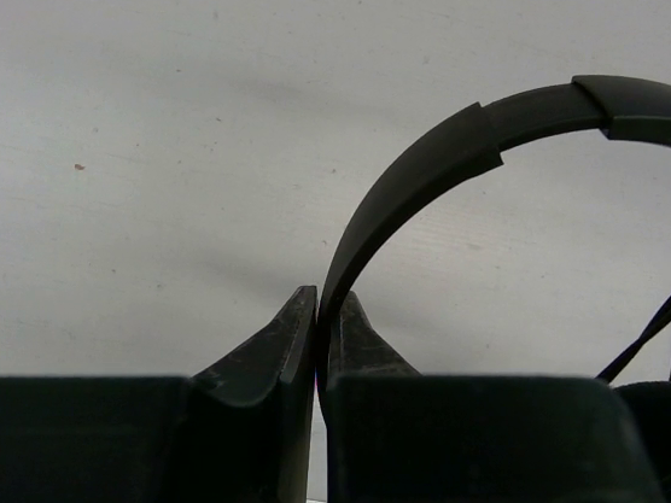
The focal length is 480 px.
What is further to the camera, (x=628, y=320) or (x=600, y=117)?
(x=628, y=320)

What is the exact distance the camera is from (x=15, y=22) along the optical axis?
34.7 centimetres

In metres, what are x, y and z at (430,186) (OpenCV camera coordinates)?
(0.018, -0.013, 0.092)

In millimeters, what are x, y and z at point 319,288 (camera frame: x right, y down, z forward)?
(-12, 28, 359)

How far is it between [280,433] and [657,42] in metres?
0.485

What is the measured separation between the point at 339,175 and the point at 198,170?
0.106 m

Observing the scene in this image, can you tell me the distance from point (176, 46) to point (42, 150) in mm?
124

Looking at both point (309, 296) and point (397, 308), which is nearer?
point (309, 296)

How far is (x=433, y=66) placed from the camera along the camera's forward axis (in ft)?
1.239

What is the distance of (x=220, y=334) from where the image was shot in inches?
13.81

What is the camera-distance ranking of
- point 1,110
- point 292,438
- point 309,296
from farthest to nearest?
point 1,110 → point 309,296 → point 292,438

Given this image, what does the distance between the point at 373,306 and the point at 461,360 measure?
81mm

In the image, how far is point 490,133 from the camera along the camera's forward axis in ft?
0.290

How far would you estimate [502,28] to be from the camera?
0.385 m

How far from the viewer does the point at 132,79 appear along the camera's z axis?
35.4cm

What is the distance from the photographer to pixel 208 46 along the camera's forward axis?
361 millimetres

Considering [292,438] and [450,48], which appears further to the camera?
[450,48]

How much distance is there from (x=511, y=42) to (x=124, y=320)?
0.374 meters

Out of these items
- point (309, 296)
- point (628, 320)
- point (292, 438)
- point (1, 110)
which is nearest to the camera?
point (292, 438)

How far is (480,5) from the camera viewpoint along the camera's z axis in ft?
1.261

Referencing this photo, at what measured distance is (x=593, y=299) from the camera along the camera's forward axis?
0.381m

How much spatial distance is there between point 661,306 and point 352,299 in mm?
371

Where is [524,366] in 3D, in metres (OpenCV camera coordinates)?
(0.150, 0.091, 0.372)
